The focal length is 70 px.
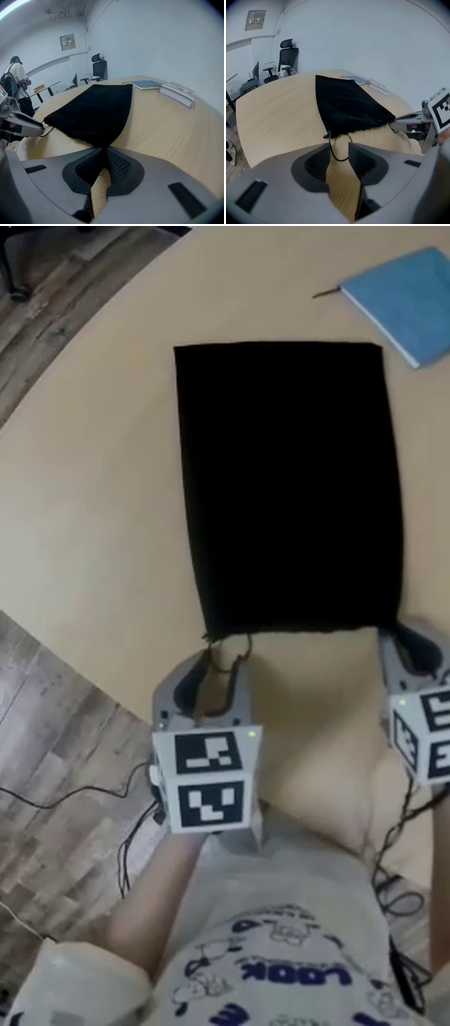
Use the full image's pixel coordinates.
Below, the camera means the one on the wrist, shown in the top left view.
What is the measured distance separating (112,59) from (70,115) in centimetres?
138.0

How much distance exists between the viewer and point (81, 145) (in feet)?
0.372

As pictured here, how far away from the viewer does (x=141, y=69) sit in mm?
707

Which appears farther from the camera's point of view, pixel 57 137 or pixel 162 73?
pixel 162 73

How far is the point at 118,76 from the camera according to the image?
1.161 m

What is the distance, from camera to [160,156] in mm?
89

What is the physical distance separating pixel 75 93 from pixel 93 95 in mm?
176

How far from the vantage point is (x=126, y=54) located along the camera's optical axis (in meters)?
0.777

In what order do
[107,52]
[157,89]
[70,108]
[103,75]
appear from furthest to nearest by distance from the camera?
[103,75] → [107,52] → [157,89] → [70,108]

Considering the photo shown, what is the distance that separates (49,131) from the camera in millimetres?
138

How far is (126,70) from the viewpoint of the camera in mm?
922

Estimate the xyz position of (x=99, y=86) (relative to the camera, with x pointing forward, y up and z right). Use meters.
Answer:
(0.361, 0.151, -0.071)

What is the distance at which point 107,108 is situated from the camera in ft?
0.606

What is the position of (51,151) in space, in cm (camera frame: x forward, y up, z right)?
(9.7, -8.7, -13.1)

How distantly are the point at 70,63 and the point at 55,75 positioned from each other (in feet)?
2.215

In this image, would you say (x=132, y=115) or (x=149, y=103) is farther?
(x=149, y=103)

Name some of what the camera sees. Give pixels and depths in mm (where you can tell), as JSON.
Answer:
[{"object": "person", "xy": [16, 77]}, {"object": "bag", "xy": [94, 111], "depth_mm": 177}]

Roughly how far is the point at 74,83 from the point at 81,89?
4.691 feet
